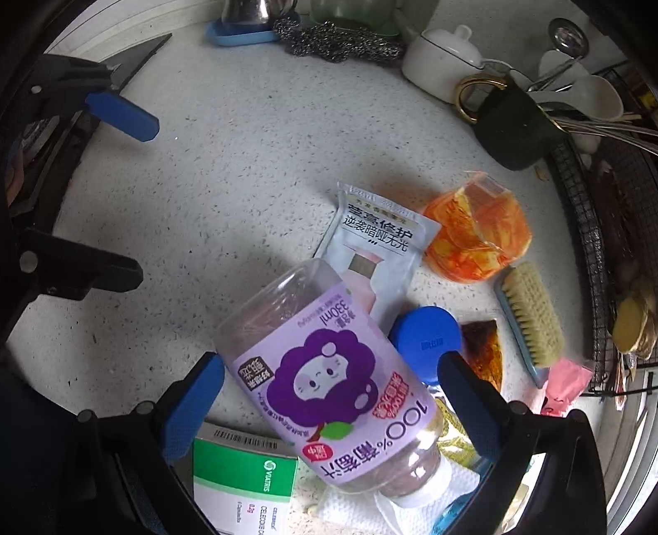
**Looking at this photo, what's the depth of the white sachet seen at (380, 242)? Answer in a sentence.**
By my estimate, the white sachet seen at (380, 242) is 16.0 cm from the camera.

**What's the range from the camera to the green-and-white medicine box seen at (243, 479)? Answer in a sentence.**
The green-and-white medicine box seen at (243, 479) is at a depth of 9.2 cm.

**How much distance lies between point (192, 252) and the green-and-white medicine box seen at (243, 479), point to point? Answer in a sentence.**
In the real scene, point (192, 252) and the green-and-white medicine box seen at (243, 479) are separated by 13.9 cm, point to point.

**If you measured straight from point (313, 173) to the speckled counter seen at (230, 172) with a ruler, what would you get? Answer in a sentence.**
distance from point (313, 173) to the speckled counter seen at (230, 172) is roughly 6.1 cm

**please estimate depth for the blue cap seen at (425, 338)
Answer in a sentence.**
The z-distance from the camera to the blue cap seen at (425, 338) is 13.1 cm.

**distance from camera to the purple-labelled juice bottle seen at (330, 383)? Answer in a sentence.**
The distance from the camera to the purple-labelled juice bottle seen at (330, 383) comes out to 8.5 cm.

